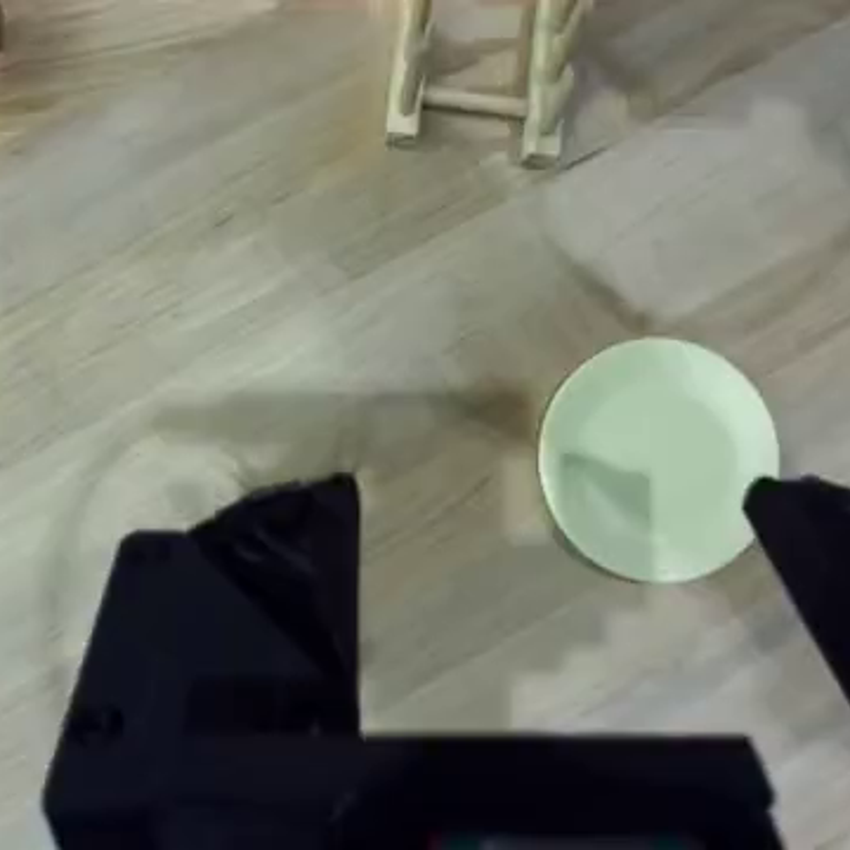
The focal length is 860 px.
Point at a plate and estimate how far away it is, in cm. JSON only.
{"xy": [657, 433], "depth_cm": 40.6}
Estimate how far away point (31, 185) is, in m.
0.408
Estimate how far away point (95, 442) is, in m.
0.400
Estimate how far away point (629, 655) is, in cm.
40.4
